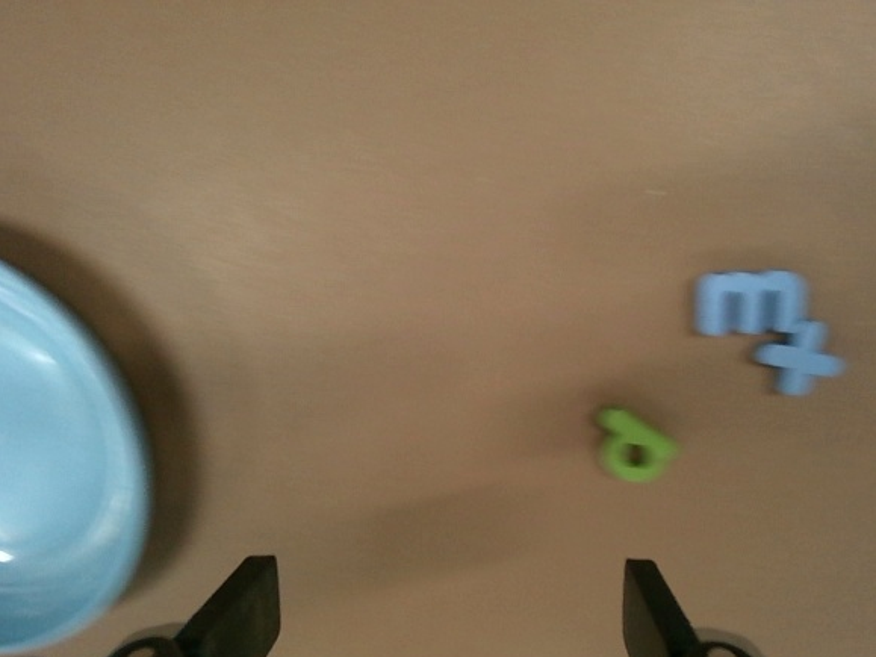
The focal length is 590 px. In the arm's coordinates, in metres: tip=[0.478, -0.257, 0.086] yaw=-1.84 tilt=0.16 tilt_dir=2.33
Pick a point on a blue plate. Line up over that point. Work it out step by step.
Blue plate: at (74, 457)
Spot straight below the gripper: (482, 463)
Gap right in the image ≈ -0.186 m
Gap up in the image ≈ 0.002 m
Image right, in the arm's axes = (cos(yaw), sin(yaw)) = (cos(-1.84), sin(-1.84)) = (-0.266, -0.964)
Image up, in the arm's axes = (-sin(yaw), cos(yaw)) = (0.964, -0.266)
Move = gap right × image right + gap up × image up = -0.186 × (-0.266, -0.964) + 0.002 × (0.964, -0.266) = (0.051, 0.179) m
Goal = tip + move = (0.478, -0.257) + (0.051, 0.179) = (0.529, -0.078) m
Length of the move = √(0.051² + 0.179²) = 0.186 m
Lined up to begin with (within 0.02 m)? 0.186 ≥ 0.02, so no
